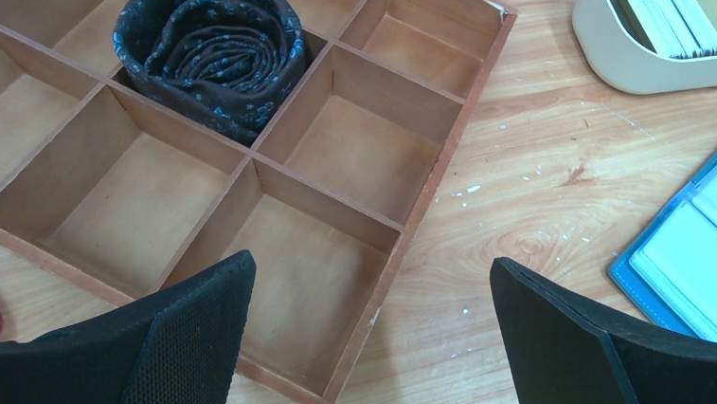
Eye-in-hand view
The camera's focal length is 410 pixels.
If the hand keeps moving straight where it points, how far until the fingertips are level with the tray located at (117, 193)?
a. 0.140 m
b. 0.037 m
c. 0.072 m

c

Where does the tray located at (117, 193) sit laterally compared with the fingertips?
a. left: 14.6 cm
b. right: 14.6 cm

a

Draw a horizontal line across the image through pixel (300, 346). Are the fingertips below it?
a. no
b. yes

a

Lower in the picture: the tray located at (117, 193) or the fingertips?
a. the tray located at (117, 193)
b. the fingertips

b

